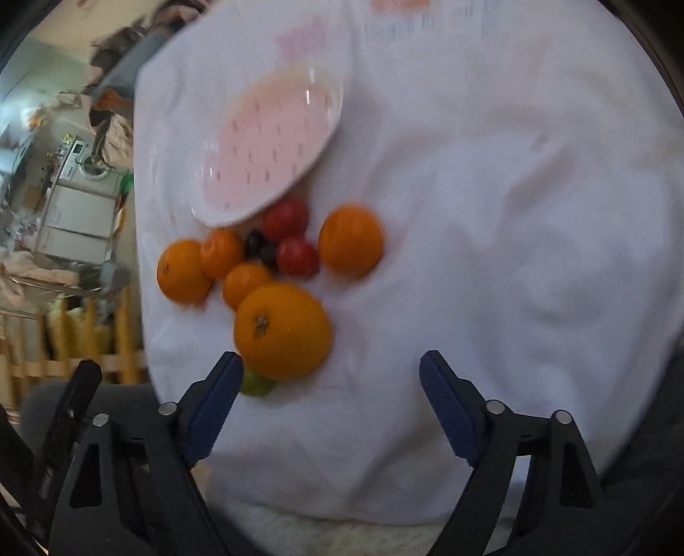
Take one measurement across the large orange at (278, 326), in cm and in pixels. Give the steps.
Real span ≈ 6.2 cm
Edge pixels: (258, 287), (305, 376)
Apparent span = √((305 - 258)² + (376 - 287)²) = 101 px
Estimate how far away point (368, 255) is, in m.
0.145
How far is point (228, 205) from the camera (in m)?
0.239
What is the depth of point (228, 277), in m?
0.186
